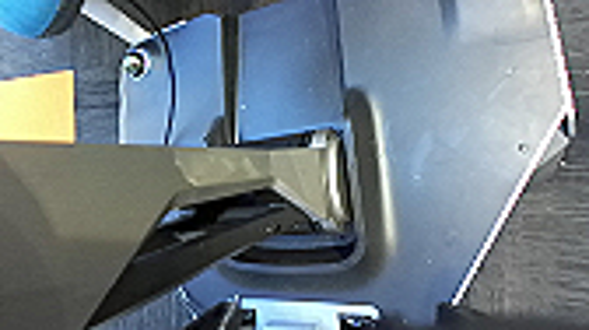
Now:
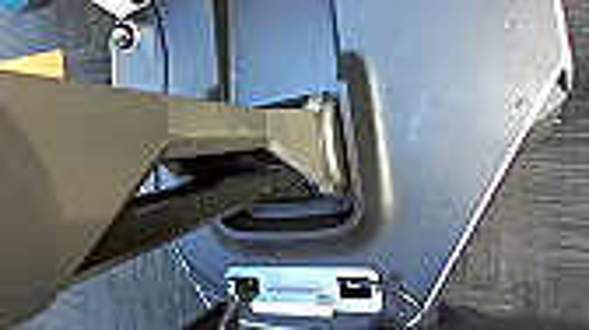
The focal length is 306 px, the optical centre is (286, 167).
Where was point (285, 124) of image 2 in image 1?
[289, 163]
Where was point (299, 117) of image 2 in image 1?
[303, 156]
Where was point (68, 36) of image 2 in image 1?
[80, 58]
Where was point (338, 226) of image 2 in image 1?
[341, 261]
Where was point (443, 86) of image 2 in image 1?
[446, 126]
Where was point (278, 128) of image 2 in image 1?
[282, 167]
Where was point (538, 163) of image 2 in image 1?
[542, 202]
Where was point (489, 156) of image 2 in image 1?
[492, 198]
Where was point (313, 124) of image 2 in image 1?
[317, 161]
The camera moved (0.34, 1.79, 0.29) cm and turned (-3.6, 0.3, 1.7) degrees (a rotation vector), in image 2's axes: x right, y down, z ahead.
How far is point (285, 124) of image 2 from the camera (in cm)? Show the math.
In image 1: (289, 163)
Lens distortion: small
Corrected for the turn = (289, 163) rotated by (3.6, -0.3, -1.7) degrees = (287, 144)
Parallax in y = 144 - 124 = 20 px
Pixels from centre = 144 - 167 = -23 px
Depth = (focal length * move down - pixels from centre * move ahead) / parallax = (306 * 1.79 - (-23) * 0.29) / 20 = (547.74 - (-6.67)) / 20 = 554.41 / 20 = 27.7 cm
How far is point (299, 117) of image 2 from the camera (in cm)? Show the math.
In image 1: (303, 156)
Lens distortion: small
Corrected for the turn = (303, 156) rotated by (3.6, -0.3, -1.7) degrees = (301, 136)
Parallax in y = 136 - 117 = 19 px
Pixels from centre = 136 - 167 = -31 px
Depth = (focal length * move down - pixels from centre * move ahead) / parallax = (306 * 1.79 - (-31) * 0.29) / 19 = (547.74 - (-8.99)) / 19 = 556.73 / 19 = 29.3 cm
